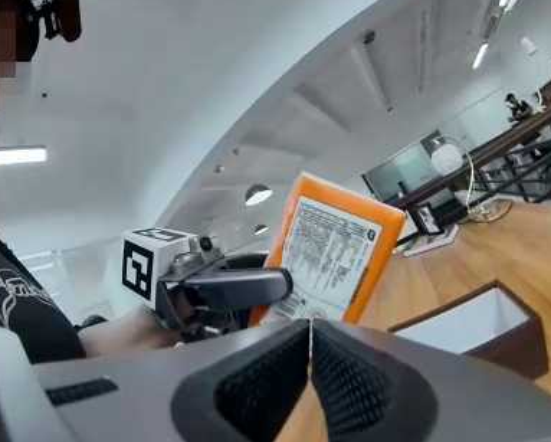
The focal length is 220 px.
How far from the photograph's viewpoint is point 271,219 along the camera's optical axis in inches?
318.41

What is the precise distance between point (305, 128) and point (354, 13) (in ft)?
13.98

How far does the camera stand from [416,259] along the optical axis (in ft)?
2.56

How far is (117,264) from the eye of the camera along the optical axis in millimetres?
3152

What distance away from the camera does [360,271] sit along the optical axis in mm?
156

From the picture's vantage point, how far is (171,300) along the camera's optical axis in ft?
0.66

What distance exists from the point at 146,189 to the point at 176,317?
3150 mm

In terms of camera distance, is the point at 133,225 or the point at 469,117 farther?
the point at 469,117

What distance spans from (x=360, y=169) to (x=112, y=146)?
6.79m

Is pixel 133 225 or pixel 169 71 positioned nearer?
pixel 169 71

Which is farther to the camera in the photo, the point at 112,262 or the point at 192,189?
the point at 112,262

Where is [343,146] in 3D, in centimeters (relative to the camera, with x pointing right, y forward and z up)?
(215.8, 655.0, 244.0)

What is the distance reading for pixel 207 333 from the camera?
0.22m

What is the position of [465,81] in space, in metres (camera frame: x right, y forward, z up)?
(5.422, 4.170, 4.119)

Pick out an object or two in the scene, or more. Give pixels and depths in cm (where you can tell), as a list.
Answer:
- holder [486, 327]
- lifted tissue pack [328, 244]: 16.6 cm

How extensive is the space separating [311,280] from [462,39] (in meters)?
6.38

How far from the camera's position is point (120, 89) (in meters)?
2.26

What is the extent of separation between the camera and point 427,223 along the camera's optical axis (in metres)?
0.84
